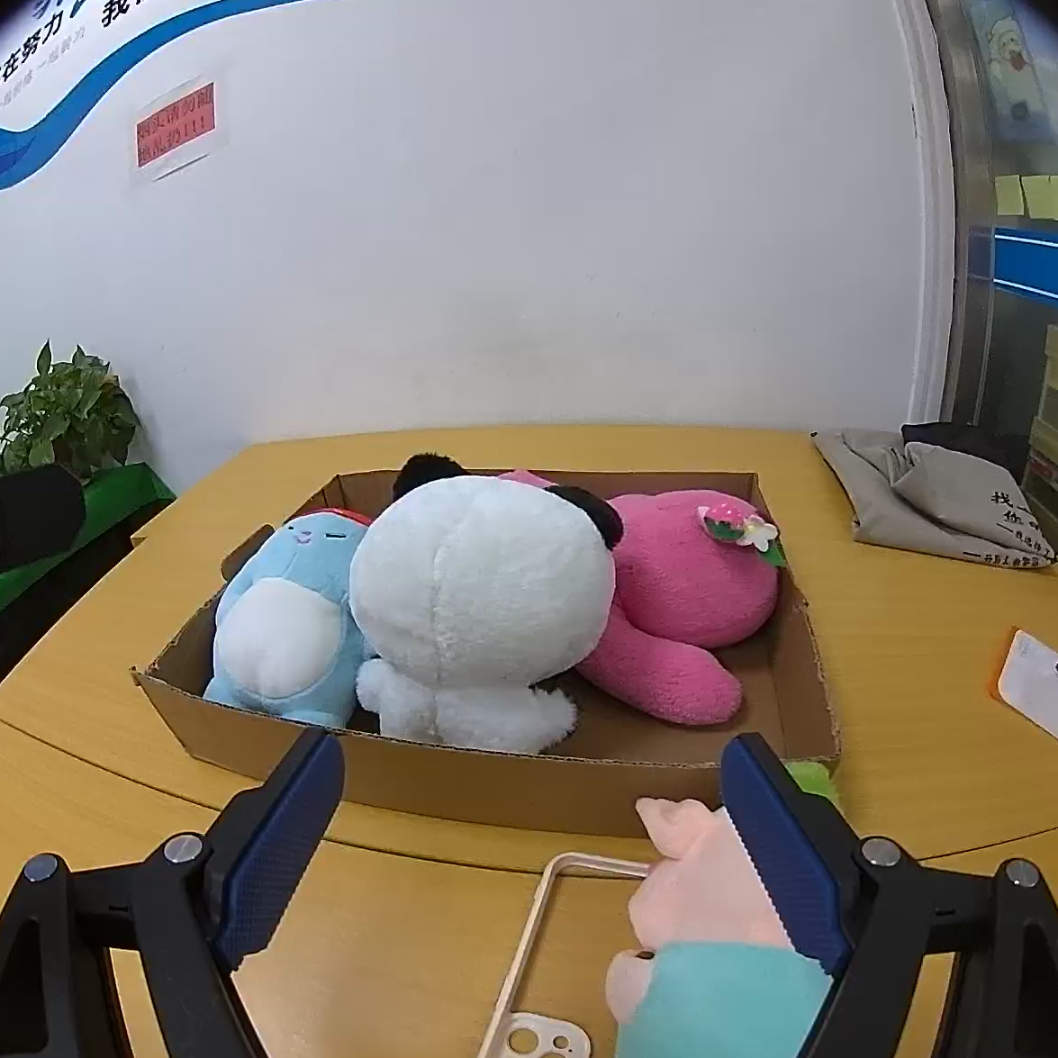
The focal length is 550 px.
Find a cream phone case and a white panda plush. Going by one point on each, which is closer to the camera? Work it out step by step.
Cream phone case: pixel (555, 976), depth ≈ 23.5 cm
White panda plush: pixel (474, 607), depth ≈ 28.5 cm
Comparison: 23.5 < 28.5
Closer: cream phone case
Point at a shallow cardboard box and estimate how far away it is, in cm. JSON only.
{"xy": [456, 782], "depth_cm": 29.1}
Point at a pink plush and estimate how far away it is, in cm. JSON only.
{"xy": [685, 589], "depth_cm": 37.5}
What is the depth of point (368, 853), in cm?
30.6
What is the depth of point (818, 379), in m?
0.830
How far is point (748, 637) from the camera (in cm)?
39.7
